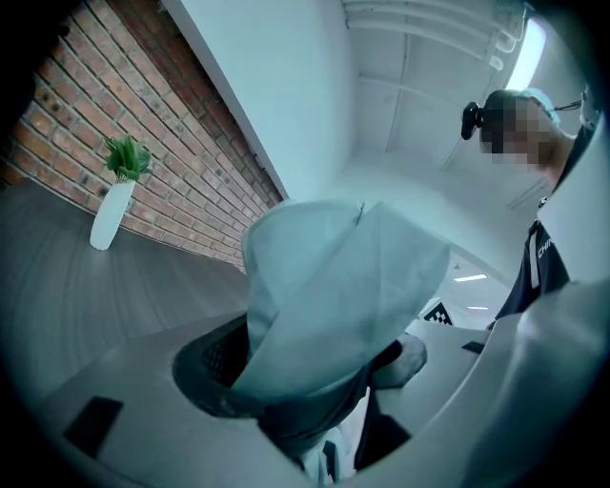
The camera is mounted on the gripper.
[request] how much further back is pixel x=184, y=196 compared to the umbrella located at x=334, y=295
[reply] The distance from the camera to pixel x=184, y=196 minus the distance to the umbrella located at x=334, y=295 comes out to 47.3 centimeters.
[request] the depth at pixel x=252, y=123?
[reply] Seen from the camera, pixel x=252, y=123 lies at a depth of 53.1 centimeters.
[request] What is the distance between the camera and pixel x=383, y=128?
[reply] The depth of pixel x=383, y=128 is 155.3 centimeters.
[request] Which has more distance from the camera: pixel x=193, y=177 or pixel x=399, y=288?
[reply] When pixel x=399, y=288 and pixel x=193, y=177 are compared by camera distance, the farther is pixel x=193, y=177.
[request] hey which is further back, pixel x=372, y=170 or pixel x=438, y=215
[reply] Comparing pixel x=372, y=170 with pixel x=438, y=215, the object at greater depth is pixel x=372, y=170.
